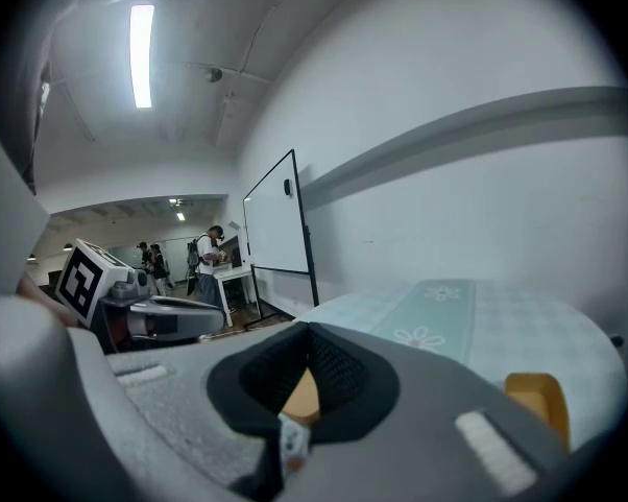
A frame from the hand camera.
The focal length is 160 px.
**Question:** From the camera's point of view, which is nearer: pixel (x=366, y=330) or pixel (x=321, y=233)?
a: pixel (x=321, y=233)
b: pixel (x=366, y=330)
**Answer:** b

**Question:** Now determine: pixel (x=234, y=168) or pixel (x=443, y=170), which is farther from the camera?
a: pixel (x=443, y=170)
b: pixel (x=234, y=168)
**Answer:** b

**Question:** what depth is pixel (x=174, y=238) at
a: 1.84 metres
b: 1.27 metres
c: 3.91 metres
d: 2.69 metres
**Answer:** c

**Question:** I need to know if pixel (x=203, y=257) is closer than 5.1 metres to the camera.
a: No
b: Yes
**Answer:** b

**Question:** At what distance from the camera does pixel (x=378, y=290) appear?
a: 0.79 metres
b: 1.16 metres
**Answer:** a

**Question:** What's the as-the-crow-flies distance from pixel (x=443, y=170) to pixel (x=174, y=238)?
a: 3.48 metres
b: 5.96 metres
**Answer:** b

**Question:** How much distance lies between pixel (x=366, y=330) and pixel (x=234, y=168), point to point?
a: 3.35 metres
b: 5.23 metres
**Answer:** a

